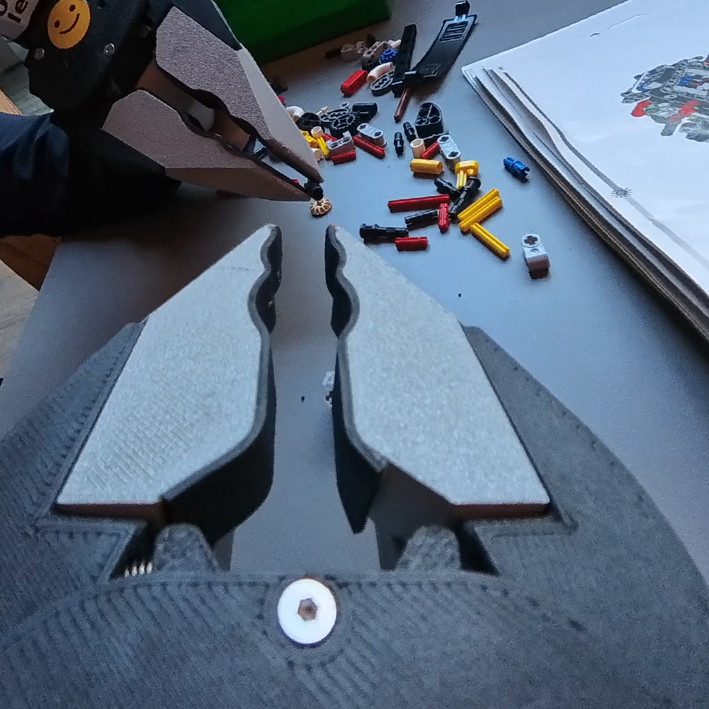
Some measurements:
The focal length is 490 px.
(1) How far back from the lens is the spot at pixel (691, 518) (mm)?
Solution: Looks like 148 mm.
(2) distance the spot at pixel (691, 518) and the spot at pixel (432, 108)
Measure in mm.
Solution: Roughly 231 mm.
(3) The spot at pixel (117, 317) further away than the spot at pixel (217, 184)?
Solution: yes
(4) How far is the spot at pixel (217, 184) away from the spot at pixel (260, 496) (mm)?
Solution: approx 153 mm
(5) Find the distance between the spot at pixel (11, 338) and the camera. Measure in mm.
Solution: 1560 mm or so.
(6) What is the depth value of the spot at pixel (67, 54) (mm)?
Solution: Approximately 192 mm.
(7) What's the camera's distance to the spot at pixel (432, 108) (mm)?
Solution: Approximately 275 mm.
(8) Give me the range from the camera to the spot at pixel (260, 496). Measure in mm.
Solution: It's roughly 82 mm from the lens.
